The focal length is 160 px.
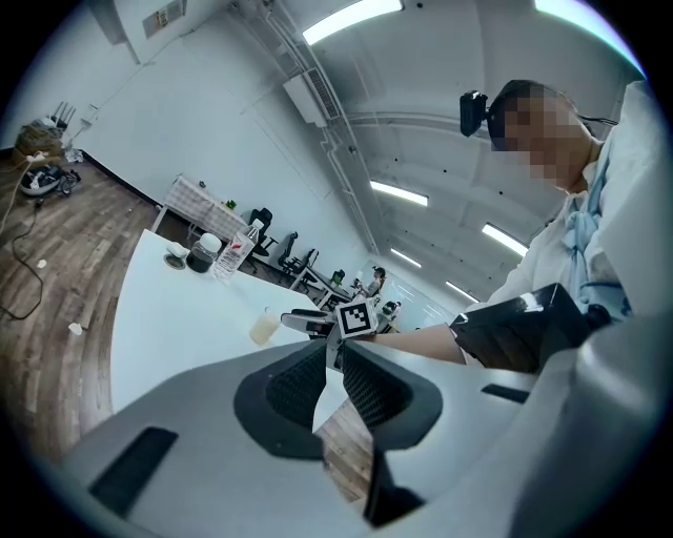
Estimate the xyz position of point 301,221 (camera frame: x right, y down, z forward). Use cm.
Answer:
(-81.3, -107.0, 365.8)

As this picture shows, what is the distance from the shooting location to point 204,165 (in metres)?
1.807

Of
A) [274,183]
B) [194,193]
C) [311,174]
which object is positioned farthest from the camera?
[311,174]

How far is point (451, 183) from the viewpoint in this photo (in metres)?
2.384

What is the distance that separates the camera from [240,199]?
249.1 cm

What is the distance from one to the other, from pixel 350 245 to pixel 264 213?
130.70 inches

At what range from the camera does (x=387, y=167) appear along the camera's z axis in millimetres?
3196

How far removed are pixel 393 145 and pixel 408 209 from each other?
6.314ft

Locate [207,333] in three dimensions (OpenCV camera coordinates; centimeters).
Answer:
(-26.1, 13.9, 25.9)

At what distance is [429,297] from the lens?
4729 millimetres

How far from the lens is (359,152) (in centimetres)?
245.6

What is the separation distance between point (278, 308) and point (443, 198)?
3.728 metres

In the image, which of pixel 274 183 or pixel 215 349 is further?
pixel 274 183

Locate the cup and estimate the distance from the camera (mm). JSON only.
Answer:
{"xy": [263, 328], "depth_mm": 344}

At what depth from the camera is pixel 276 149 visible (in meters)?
2.446

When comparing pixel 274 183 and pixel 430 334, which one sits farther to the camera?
pixel 274 183

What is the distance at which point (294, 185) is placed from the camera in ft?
10.184

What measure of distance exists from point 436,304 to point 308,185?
5.109m
